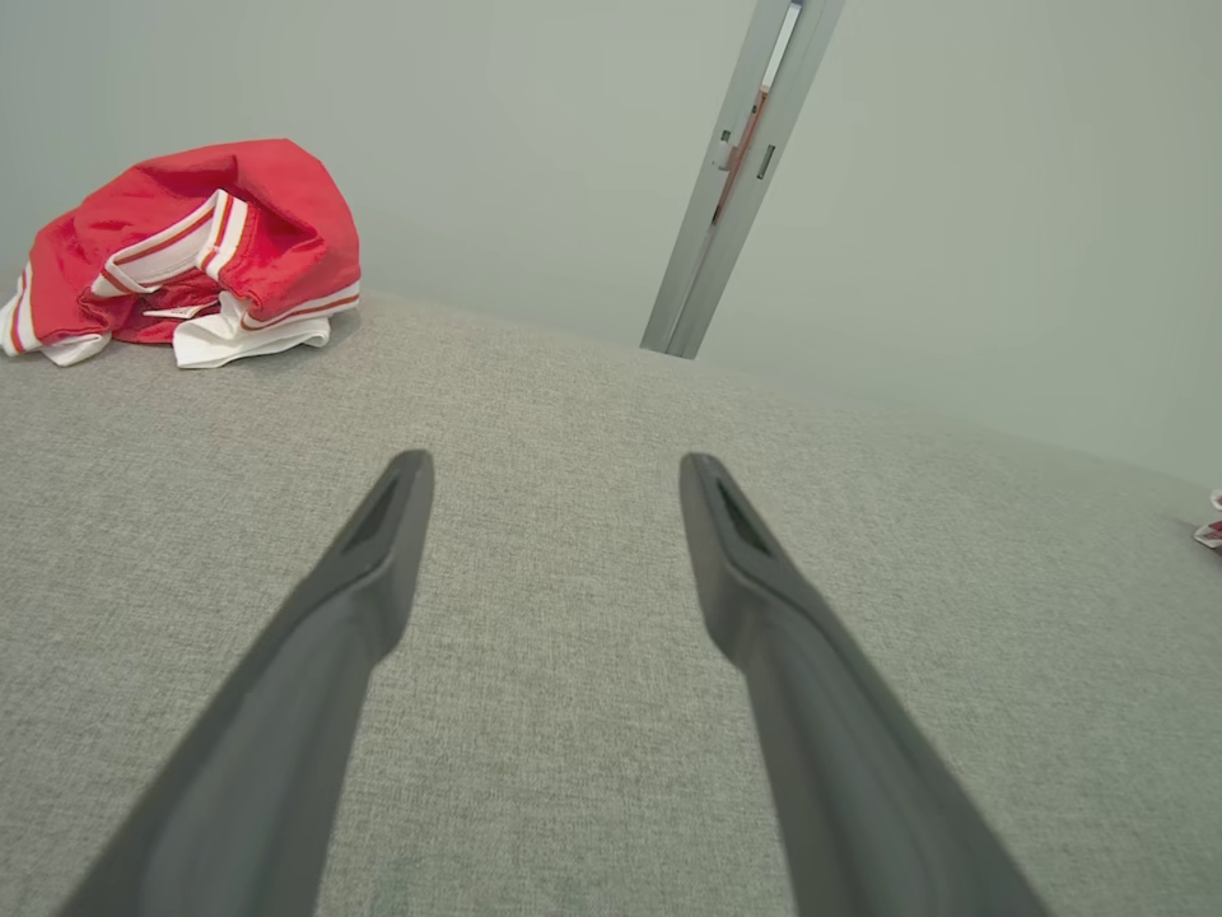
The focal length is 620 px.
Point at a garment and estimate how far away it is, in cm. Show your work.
Location: (200, 259)
Opposite edges: (13, 295), (354, 228)
Size in the image = sqrt((354 - 13)**2 + (295 - 228)**2) = 348 px
Physical size ~ 17.9 cm
Distance from the camera = focal length * physical size / size in the image = 620 * 17.9 / 348 = 31.9 cm
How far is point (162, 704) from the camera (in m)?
0.179
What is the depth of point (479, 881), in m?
0.163
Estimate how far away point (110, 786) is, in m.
0.160
